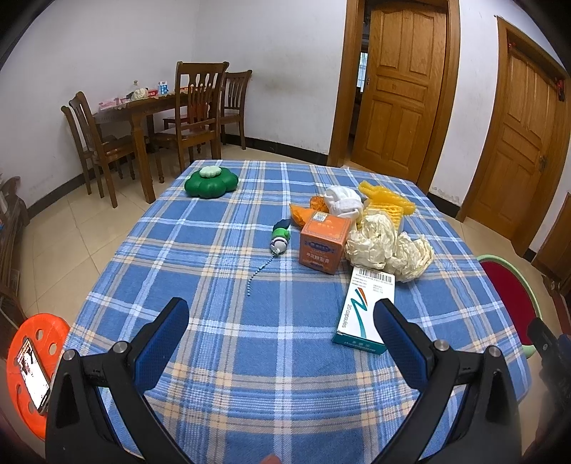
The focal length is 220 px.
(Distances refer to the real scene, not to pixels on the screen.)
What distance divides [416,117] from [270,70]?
1474 millimetres

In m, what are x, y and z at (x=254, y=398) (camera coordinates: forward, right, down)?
(0.133, -0.021, 0.124)

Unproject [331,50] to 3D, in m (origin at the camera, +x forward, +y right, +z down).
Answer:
(1.361, 0.423, -1.609)

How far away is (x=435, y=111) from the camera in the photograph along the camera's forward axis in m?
1.326

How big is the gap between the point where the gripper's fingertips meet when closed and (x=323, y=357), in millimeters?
83

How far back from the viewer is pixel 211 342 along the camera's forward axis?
16.8cm

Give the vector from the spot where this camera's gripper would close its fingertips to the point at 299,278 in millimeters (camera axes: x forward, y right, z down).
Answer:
(103, 19, 11)

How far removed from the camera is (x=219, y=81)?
1193 mm

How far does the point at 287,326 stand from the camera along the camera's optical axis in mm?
187

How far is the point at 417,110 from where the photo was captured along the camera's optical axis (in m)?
1.468

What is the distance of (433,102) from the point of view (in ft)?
4.285

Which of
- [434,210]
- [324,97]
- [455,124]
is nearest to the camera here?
[434,210]

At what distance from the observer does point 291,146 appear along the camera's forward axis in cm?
212.4

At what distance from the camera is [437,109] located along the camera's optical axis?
130.4cm

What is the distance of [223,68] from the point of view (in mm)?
1125

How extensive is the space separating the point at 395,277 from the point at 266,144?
2.313 metres

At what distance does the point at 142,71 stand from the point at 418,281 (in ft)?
9.946

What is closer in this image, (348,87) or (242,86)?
(348,87)

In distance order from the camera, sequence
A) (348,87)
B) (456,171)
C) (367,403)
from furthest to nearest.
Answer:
1. (348,87)
2. (456,171)
3. (367,403)

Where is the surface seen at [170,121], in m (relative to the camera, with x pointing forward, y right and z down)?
(2.158, -1.378, -1.403)

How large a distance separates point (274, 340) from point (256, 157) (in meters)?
2.188

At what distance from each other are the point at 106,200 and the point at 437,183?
111.62 inches

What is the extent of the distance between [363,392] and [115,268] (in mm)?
301

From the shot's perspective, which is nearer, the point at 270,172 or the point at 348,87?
the point at 270,172

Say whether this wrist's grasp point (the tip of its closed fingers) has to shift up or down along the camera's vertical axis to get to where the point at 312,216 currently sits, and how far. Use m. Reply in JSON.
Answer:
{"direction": "up", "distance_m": 0.057}

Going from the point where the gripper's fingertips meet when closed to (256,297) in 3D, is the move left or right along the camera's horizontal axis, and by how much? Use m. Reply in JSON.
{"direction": "left", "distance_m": 0.026}

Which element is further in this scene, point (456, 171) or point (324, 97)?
point (324, 97)
